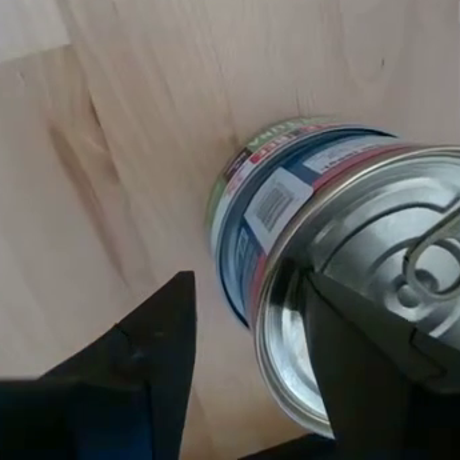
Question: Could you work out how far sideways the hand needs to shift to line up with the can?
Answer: It's 0.039 metres right.

